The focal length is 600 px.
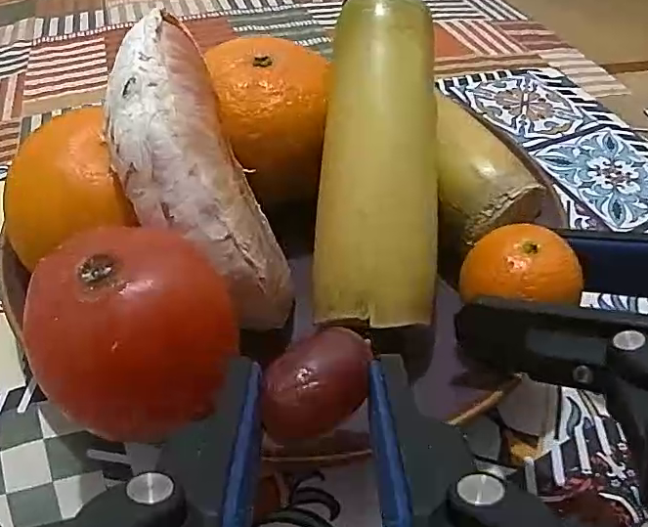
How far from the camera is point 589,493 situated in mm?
150

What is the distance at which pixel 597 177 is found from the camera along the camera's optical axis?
264mm

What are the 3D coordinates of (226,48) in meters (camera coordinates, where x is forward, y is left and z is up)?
(0.197, 0.034, 0.074)

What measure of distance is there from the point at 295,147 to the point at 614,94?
2.339ft

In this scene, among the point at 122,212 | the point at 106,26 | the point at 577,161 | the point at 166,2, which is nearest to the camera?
the point at 122,212

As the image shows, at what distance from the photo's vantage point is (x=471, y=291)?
15.4 cm

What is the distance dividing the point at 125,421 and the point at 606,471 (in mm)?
132

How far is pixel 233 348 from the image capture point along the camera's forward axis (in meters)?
0.13

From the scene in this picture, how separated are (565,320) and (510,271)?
25mm

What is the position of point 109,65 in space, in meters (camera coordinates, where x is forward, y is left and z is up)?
(0.699, 0.272, 0.247)

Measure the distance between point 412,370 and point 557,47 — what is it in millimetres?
826

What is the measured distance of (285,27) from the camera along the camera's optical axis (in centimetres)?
79.6

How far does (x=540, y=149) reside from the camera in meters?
0.28

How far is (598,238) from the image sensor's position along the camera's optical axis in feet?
0.52

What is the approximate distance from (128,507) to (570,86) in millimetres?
337

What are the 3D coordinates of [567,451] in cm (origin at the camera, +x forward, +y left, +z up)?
(16.0, -7.1, -5.6)

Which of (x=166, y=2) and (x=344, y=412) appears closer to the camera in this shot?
(x=344, y=412)

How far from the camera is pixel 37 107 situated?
2.053ft

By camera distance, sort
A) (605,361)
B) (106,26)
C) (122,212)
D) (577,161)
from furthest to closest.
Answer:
1. (106,26)
2. (577,161)
3. (122,212)
4. (605,361)

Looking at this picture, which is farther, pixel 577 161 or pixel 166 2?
pixel 166 2

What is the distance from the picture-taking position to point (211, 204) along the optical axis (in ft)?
0.47

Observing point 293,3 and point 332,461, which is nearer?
point 332,461

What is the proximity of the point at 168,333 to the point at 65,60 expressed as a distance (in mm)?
728
